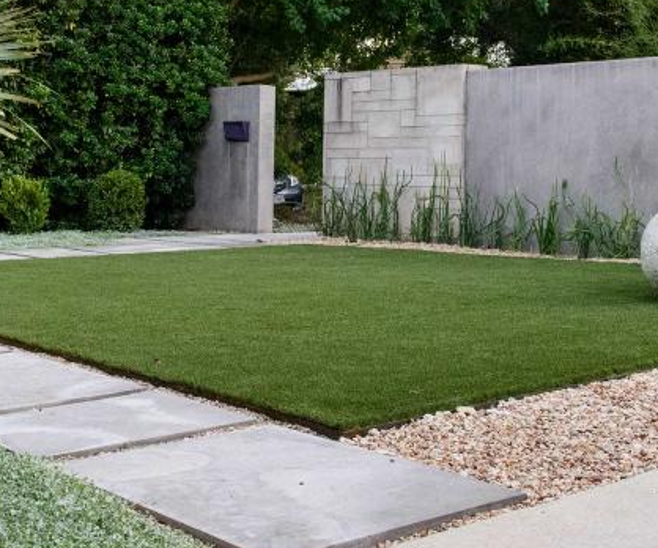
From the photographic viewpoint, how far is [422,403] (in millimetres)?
3880

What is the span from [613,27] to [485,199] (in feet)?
26.0

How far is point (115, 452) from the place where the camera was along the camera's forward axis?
10.8 ft

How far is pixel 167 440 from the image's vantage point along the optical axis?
11.3 feet

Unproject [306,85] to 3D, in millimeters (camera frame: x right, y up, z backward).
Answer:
(-394, 3214, -17986)

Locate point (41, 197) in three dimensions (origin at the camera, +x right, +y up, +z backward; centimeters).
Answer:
(-305, 80, -1100)

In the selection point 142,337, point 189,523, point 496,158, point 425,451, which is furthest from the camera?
point 496,158

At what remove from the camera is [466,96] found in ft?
35.0

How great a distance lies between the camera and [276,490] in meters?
2.95

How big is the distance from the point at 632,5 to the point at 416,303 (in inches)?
416

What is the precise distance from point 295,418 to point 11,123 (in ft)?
26.0

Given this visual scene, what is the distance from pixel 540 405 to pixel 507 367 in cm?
53

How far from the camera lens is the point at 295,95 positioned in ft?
57.0

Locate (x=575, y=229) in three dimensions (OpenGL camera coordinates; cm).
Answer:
(216, 41, -970)

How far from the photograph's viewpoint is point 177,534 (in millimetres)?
2571

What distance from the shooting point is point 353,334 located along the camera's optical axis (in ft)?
17.3

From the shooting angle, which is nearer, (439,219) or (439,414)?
(439,414)

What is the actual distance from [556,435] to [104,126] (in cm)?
891

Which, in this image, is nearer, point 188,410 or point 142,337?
point 188,410

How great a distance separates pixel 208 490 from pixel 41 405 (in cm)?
113

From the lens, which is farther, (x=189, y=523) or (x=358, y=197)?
(x=358, y=197)

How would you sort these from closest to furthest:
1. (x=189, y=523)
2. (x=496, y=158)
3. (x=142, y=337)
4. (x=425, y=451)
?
(x=189, y=523), (x=425, y=451), (x=142, y=337), (x=496, y=158)

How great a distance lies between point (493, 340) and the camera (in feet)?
16.9
